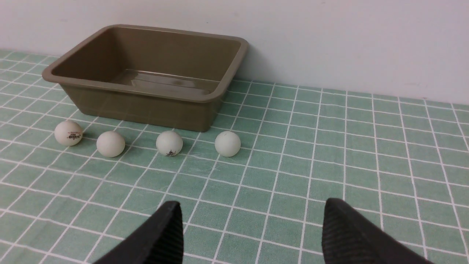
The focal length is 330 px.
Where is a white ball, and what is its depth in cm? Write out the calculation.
Pixel: (227, 140)
Endpoints: (218, 134), (236, 153)
Size in the image = √((236 − 218)² + (153 − 134)²) = 26 px
Actual size ≈ 3.9 cm
Depth = focal length × actual size ÷ size in the image = 330 × 3.9 ÷ 26 = 49.5 cm
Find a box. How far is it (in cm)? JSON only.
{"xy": [144, 74], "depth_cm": 71.5}
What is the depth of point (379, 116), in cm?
60.4
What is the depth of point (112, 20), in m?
0.69
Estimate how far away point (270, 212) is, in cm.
44.1
